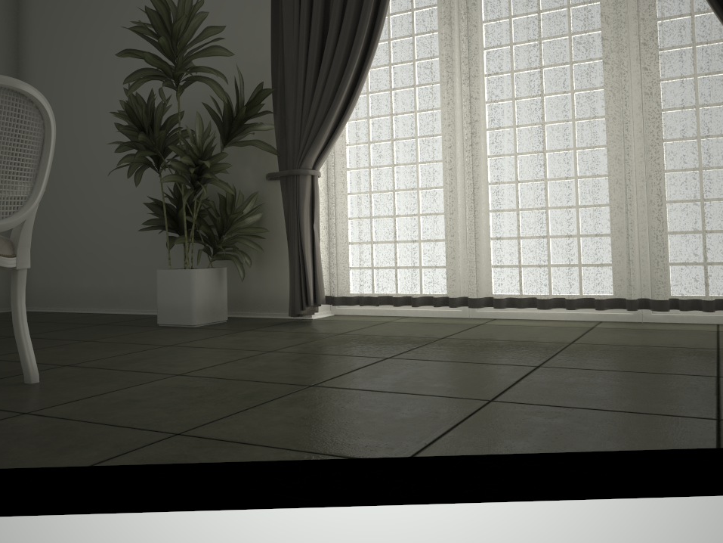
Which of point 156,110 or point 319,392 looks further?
point 156,110

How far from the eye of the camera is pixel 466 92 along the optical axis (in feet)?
12.3

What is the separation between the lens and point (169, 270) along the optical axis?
13.8 ft

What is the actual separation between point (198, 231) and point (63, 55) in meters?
2.36

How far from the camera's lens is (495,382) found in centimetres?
223

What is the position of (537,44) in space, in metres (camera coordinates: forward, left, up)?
(3.54, -0.96, 1.23)

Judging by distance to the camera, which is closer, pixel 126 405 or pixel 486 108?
pixel 126 405

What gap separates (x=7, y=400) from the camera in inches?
85.8

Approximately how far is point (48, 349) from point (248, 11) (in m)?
2.63

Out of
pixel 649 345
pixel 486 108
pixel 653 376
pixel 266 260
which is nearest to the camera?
pixel 653 376

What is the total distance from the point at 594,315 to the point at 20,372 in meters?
2.90

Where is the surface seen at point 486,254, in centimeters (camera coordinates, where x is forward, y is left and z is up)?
(382, -72, 10)

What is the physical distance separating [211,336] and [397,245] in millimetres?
1190

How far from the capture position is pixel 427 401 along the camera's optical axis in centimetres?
198

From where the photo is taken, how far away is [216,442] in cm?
164

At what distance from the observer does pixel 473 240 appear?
12.4 feet

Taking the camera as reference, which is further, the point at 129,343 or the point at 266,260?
the point at 266,260

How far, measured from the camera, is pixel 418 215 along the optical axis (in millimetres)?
3961

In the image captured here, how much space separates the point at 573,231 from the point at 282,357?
1692mm

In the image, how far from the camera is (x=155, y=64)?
3.81m

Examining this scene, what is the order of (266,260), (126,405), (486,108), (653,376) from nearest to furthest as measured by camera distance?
(126,405) < (653,376) < (486,108) < (266,260)

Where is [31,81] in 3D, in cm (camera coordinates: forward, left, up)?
(569, 286, 164)

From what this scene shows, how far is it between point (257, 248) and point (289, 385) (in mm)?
2174
